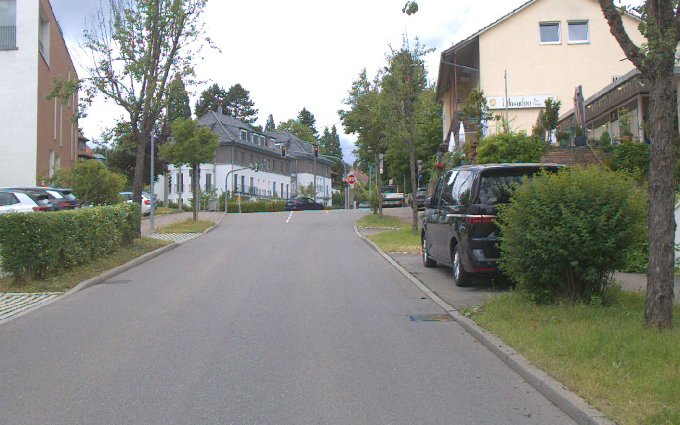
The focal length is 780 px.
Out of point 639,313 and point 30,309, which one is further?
point 30,309

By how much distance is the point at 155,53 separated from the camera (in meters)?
22.1

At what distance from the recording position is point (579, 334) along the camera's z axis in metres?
7.26

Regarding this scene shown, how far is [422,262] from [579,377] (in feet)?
34.7

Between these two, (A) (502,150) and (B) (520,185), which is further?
(A) (502,150)

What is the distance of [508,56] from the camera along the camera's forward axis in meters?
40.3

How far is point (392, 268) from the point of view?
15.9 meters

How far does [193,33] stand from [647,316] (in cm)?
1686

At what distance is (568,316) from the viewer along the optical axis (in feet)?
26.7

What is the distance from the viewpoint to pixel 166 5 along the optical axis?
72.9 feet

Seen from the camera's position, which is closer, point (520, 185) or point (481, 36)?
point (520, 185)

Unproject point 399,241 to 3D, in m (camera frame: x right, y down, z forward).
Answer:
(1.57, 0.72, 20.40)

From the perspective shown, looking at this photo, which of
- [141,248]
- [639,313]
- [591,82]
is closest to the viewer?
[639,313]

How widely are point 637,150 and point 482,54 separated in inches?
627

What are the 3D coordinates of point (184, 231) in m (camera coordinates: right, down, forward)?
(-6.00, 0.70, 29.95)

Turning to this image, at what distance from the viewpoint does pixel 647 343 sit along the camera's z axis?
650 centimetres

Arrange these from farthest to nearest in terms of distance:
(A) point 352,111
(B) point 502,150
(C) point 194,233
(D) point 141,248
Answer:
(A) point 352,111 → (C) point 194,233 → (B) point 502,150 → (D) point 141,248

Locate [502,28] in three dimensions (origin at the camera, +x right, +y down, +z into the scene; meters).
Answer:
(8.46, -9.15, 40.41)

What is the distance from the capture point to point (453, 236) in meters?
13.0

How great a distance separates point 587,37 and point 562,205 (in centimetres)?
3374

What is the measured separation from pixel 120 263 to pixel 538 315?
1127cm

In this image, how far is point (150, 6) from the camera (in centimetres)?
2092

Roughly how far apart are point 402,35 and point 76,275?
1200 centimetres
